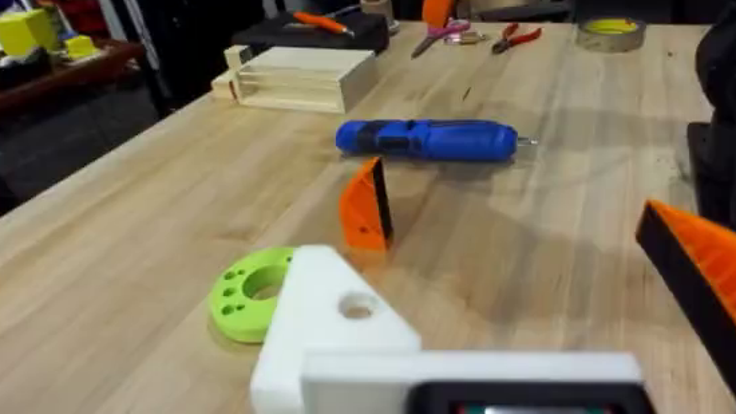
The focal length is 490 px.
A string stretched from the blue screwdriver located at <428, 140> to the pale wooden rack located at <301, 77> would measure 266 mm.
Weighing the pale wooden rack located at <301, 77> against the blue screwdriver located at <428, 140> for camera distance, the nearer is the blue screwdriver.
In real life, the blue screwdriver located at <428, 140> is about 206 mm long.
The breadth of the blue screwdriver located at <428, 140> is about 44 mm.
